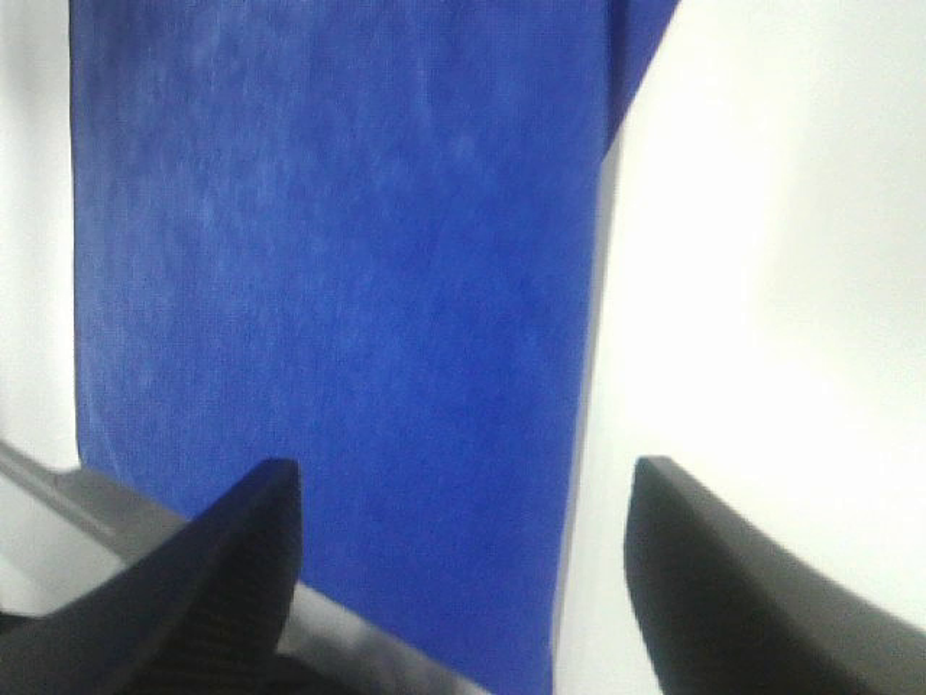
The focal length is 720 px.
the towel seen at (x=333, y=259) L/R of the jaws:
Left.
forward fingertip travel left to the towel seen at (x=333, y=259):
0.226 meters.
